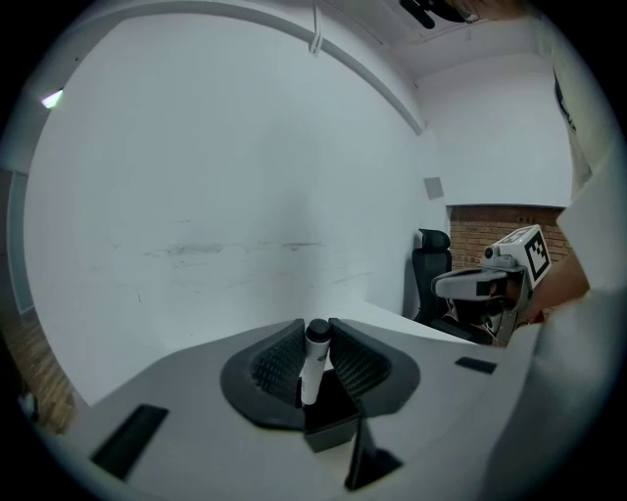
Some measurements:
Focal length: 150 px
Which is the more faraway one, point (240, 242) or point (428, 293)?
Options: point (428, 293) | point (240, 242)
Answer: point (428, 293)
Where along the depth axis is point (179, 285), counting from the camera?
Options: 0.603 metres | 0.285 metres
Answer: 0.285 metres
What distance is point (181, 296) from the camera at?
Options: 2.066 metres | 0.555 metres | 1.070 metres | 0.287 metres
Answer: 0.287 metres
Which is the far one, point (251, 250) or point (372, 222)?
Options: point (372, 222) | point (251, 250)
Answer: point (372, 222)
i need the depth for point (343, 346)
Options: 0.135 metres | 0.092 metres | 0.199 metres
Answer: 0.092 metres
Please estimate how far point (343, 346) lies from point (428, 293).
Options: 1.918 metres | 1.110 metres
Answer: 1.110 metres
